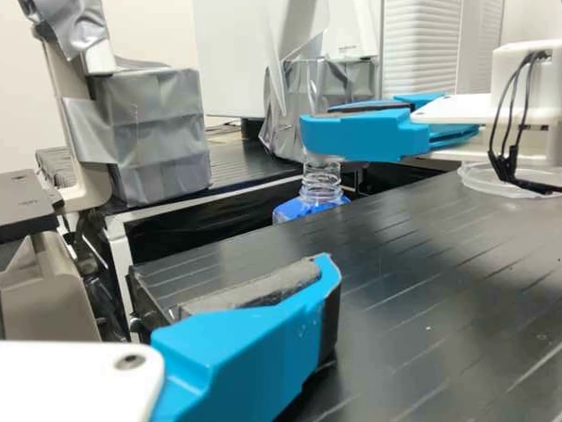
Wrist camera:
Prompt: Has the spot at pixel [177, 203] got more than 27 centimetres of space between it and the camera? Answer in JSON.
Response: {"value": true}

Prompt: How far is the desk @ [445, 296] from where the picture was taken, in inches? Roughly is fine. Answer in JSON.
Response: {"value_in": 8}

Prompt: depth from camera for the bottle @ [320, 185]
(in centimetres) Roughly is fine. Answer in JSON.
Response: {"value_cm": 36}

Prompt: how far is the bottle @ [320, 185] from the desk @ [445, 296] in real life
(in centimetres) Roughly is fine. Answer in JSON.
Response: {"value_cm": 18}

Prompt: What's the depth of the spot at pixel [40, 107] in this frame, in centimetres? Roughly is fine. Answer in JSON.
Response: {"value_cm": 98}

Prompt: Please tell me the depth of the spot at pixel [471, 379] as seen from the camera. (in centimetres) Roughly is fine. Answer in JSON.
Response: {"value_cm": 15}

